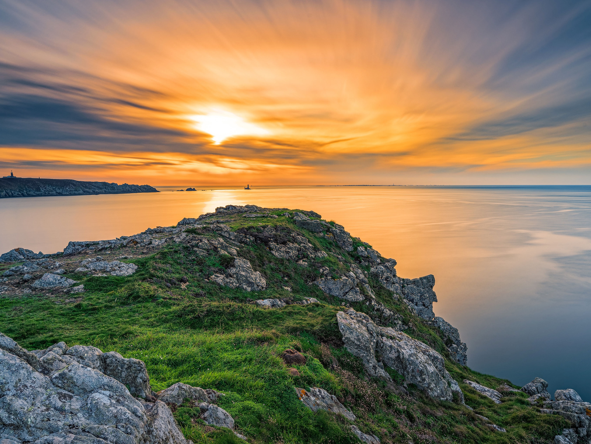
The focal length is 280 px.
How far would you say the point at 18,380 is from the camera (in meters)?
7.16

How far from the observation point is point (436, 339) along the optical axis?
35.9 m

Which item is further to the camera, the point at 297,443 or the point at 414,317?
the point at 414,317

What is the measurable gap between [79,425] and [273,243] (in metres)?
31.4

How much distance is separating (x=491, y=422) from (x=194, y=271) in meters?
26.8

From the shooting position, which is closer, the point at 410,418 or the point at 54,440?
the point at 54,440

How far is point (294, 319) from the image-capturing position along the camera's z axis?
1985cm

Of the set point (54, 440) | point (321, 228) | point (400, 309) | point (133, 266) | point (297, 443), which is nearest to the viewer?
point (54, 440)

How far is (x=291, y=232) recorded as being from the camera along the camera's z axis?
4165 cm

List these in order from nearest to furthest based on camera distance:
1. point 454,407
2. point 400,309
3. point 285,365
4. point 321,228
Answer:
point 285,365
point 454,407
point 400,309
point 321,228

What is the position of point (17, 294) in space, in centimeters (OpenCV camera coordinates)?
(-1988, 536, 2191)

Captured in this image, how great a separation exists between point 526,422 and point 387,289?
85.4ft

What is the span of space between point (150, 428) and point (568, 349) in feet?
197

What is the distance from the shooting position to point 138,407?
7830 millimetres

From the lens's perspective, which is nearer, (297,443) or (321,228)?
(297,443)

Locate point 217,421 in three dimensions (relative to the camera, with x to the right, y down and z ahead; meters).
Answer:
(-2.58, 6.81, 9.67)

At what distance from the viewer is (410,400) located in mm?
15815

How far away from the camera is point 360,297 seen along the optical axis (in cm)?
3499

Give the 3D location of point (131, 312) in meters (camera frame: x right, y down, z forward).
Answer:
(-11.18, 6.36, 20.30)

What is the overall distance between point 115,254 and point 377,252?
134ft

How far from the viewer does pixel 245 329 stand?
1863 cm

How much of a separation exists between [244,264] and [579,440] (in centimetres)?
3000

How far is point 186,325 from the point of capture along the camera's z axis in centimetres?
1900
